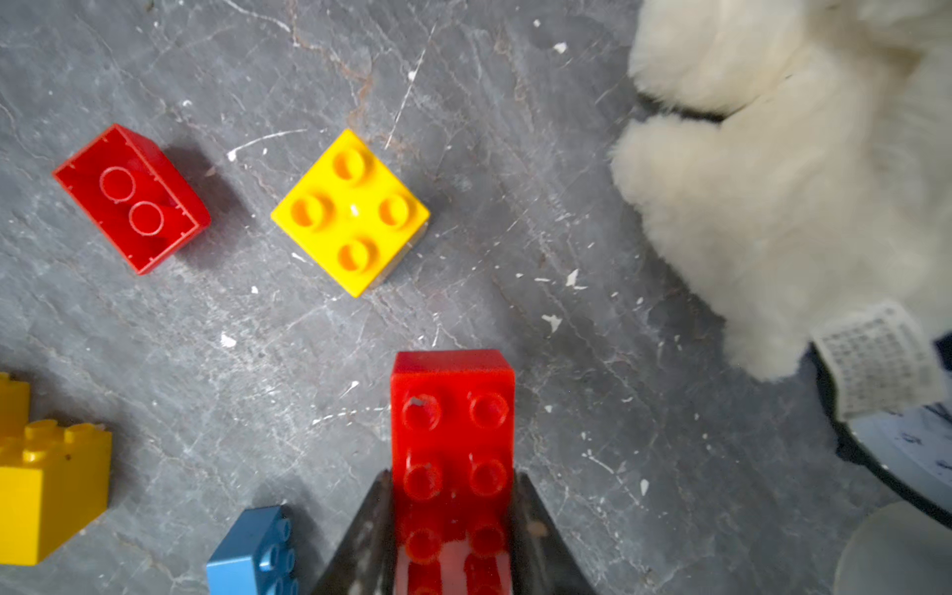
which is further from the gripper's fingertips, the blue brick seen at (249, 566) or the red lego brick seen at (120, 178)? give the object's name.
red lego brick

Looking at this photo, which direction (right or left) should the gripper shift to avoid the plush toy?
left

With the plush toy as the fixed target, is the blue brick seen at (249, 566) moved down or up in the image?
up

